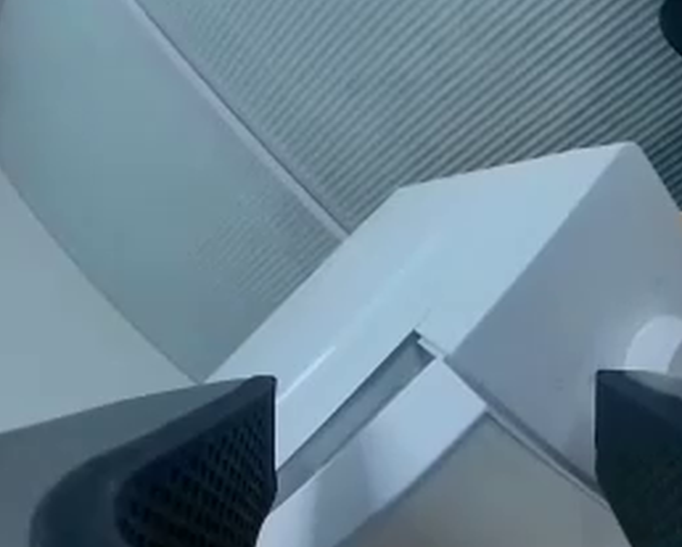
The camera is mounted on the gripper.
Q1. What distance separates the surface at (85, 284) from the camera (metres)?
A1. 1.600 metres.

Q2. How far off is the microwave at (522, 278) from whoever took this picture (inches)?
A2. 4.0 inches.

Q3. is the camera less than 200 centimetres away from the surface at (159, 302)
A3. Yep.

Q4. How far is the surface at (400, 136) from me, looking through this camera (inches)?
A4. 32.4 inches.

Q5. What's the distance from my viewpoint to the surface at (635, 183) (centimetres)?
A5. 10.2 centimetres.

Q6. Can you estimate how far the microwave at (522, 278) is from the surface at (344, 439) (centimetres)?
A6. 7.8 centimetres.

